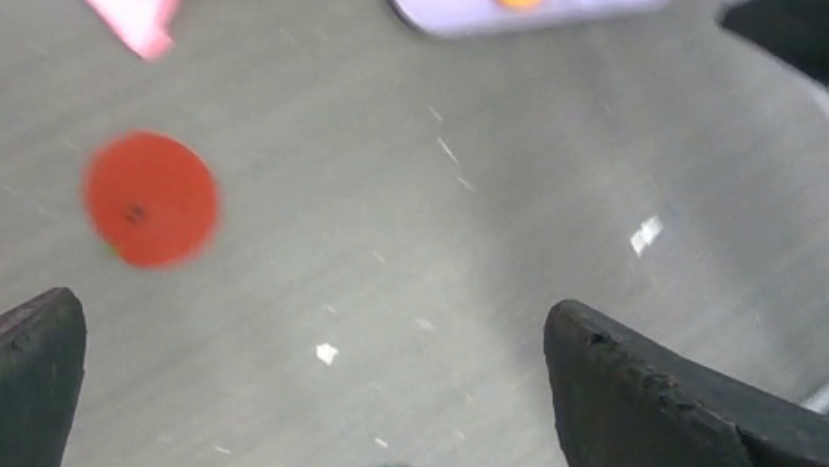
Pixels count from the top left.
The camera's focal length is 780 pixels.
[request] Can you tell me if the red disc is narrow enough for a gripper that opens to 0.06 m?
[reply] No.
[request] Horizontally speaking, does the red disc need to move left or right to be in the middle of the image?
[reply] Right.
